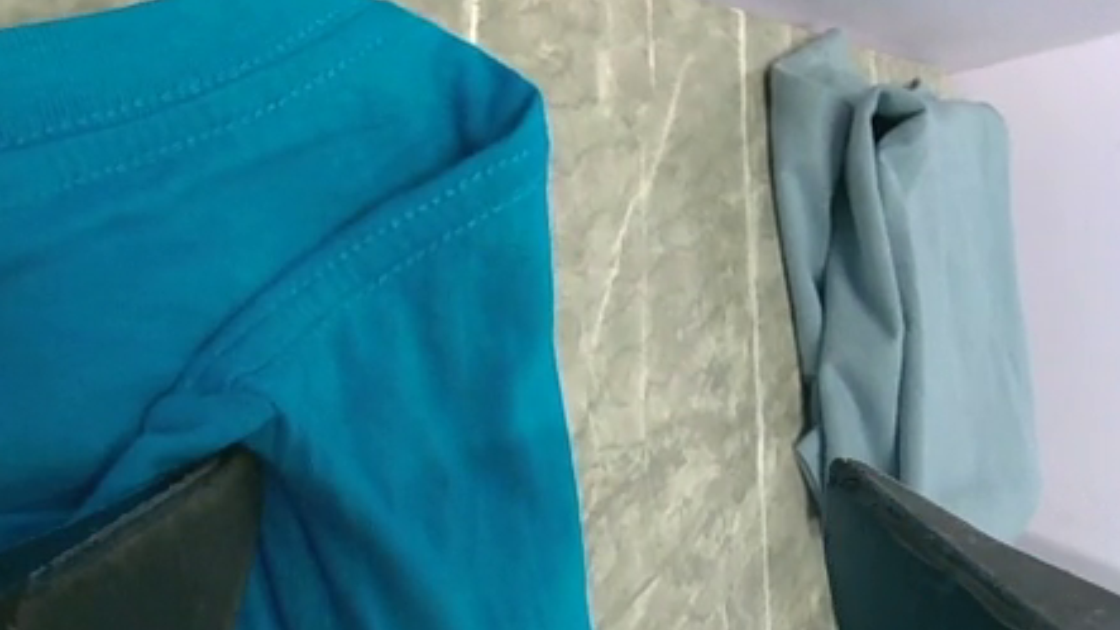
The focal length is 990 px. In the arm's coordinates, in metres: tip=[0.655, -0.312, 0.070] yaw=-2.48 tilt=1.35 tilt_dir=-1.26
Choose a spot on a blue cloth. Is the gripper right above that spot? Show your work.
Blue cloth: pixel (92, 251)
Spot straight below the gripper: (390, 489)
Gap right in the image ≈ -0.054 m
Gap up in the image ≈ 0.025 m
Image right, in the arm's axes = (cos(yaw), sin(yaw)) = (cos(-2.48), sin(-2.48)) = (-0.789, -0.614)
Image up, in the arm's axes = (-sin(yaw), cos(yaw)) = (0.614, -0.789)
Move = gap right × image right + gap up × image up = -0.054 × (-0.789, -0.614) + 0.025 × (0.614, -0.789) = (0.058, 0.013) m
Goal = tip + move = (0.655, -0.312) + (0.058, 0.013) = (0.713, -0.299) m
Distance to move = √(0.058² + 0.013²) = 0.059 m
Lined up (within 0.02 m)? 0.059 ≥ 0.02, so no
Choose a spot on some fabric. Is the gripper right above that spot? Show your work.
Fabric: pixel (891, 173)
Spot straight below the gripper: (390, 489)
Gap right in the image ≈ 0.197 m
Gap up in the image ≈ 0.131 m
Image right, in the arm's axes = (cos(yaw), sin(yaw)) = (cos(-2.48), sin(-2.48)) = (-0.789, -0.614)
Image up, in the arm's axes = (-sin(yaw), cos(yaw)) = (0.614, -0.789)
Move = gap right × image right + gap up × image up = 0.197 × (-0.789, -0.614) + 0.131 × (0.614, -0.789) = (-0.075, -0.224) m
Goal = tip + move = (0.655, -0.312) + (-0.075, -0.224) = (0.580, -0.536) m
Distance to move = √((-0.075)² + (-0.224)²) = 0.236 m
Lined up (within 0.02 m)? 0.236 ≥ 0.02, so no
